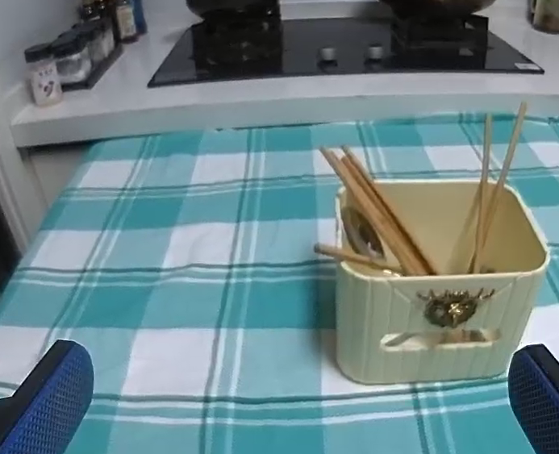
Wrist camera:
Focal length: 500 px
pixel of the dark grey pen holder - not in frame
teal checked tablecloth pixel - <222, 317>
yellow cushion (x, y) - not found
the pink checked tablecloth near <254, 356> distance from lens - pink checked tablecloth not visible
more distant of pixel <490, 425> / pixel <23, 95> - pixel <23, 95>
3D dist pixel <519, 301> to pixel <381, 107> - 50 centimetres
